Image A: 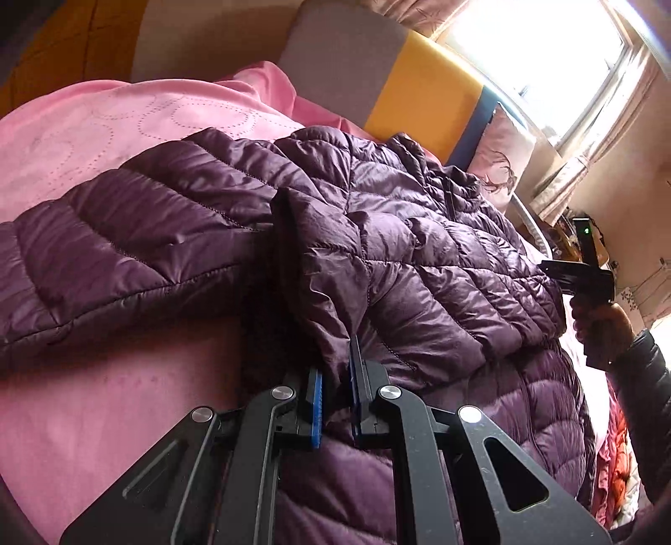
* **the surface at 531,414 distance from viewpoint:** 15.9 centimetres.
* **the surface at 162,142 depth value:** 19.5 centimetres.
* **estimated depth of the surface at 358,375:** 8.5 centimetres.
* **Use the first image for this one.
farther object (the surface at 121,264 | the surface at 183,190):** The surface at 183,190.
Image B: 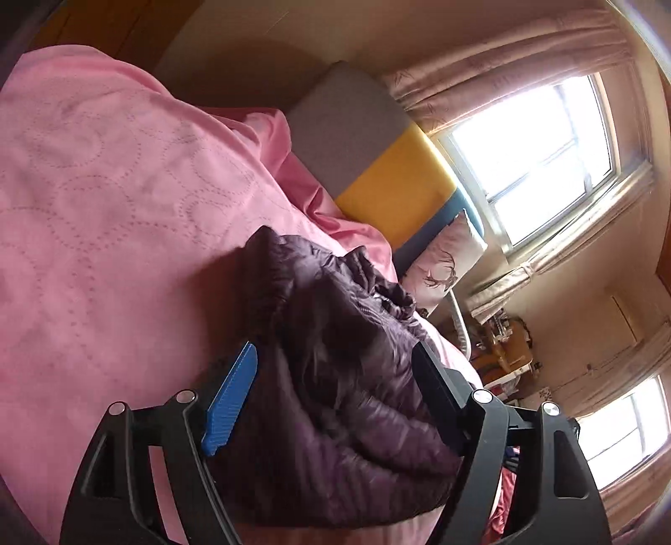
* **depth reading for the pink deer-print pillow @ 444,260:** 111.6 centimetres.
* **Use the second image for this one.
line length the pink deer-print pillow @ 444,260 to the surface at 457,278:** 15.6 centimetres.
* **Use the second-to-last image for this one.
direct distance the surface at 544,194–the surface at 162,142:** 193.1 centimetres.
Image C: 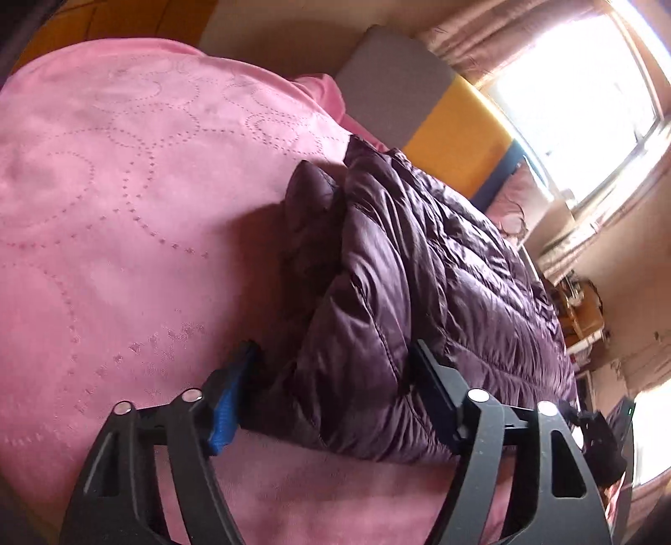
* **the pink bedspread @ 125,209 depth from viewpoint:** 12.0 centimetres.
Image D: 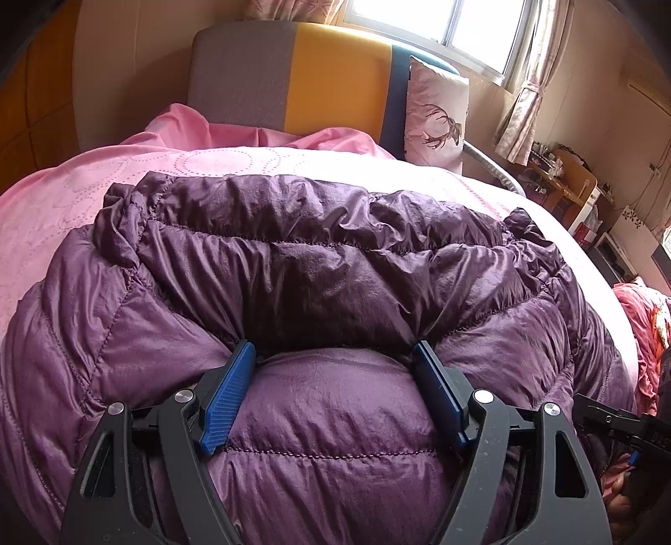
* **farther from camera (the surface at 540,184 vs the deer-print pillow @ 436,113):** The surface at 540,184.
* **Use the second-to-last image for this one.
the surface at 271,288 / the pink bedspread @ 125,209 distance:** 11.2 centimetres.
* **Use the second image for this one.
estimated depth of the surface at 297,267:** 24.9 centimetres.
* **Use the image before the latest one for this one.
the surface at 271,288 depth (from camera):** 15.2 centimetres.
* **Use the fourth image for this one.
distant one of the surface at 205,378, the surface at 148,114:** The surface at 148,114.
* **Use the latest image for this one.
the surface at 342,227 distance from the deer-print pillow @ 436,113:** 96.3 centimetres.
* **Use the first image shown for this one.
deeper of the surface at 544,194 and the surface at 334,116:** The surface at 544,194.
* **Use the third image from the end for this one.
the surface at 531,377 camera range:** 229.0 centimetres.
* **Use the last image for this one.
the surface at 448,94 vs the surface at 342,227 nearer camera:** The surface at 342,227.
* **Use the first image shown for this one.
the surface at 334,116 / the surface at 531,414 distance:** 88.5 centimetres.
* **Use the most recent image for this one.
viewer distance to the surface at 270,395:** 9.6 centimetres.
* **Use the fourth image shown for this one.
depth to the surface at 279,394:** 9.6 centimetres.
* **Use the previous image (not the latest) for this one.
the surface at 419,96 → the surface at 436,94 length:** 6.8 centimetres.
